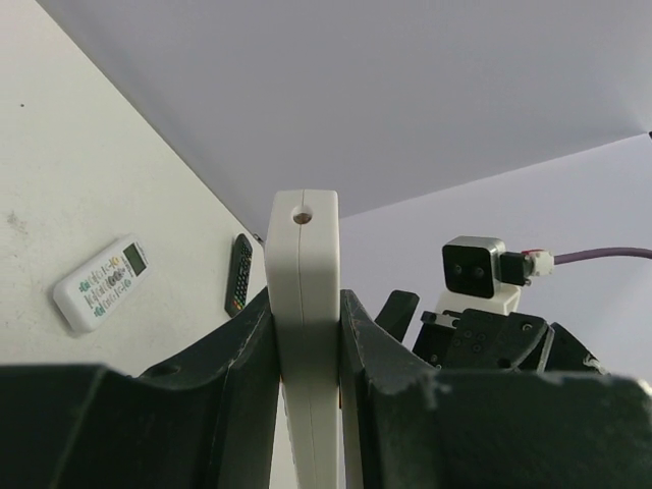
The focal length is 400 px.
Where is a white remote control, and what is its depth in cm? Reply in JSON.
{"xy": [92, 292], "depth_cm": 34.3}
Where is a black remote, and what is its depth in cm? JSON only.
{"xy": [240, 254], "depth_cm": 74.6}
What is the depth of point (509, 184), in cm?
92.7
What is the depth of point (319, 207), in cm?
11.5
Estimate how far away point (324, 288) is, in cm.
10.8
